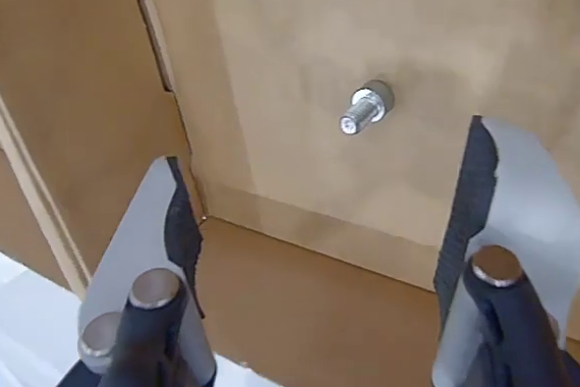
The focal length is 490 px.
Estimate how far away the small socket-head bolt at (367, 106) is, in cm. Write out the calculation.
Physical size ~ 2.1 cm
Edges: (342, 132), (388, 86)
Size in pixels = sqrt((388 - 342)**2 + (132 - 86)**2) = 65 px
Distance = focal length * physical size / size in pixels = 490 * 2.1 / 65 = 15.8 cm
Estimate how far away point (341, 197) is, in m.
0.200
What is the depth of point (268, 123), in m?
0.199
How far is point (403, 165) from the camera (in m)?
0.177
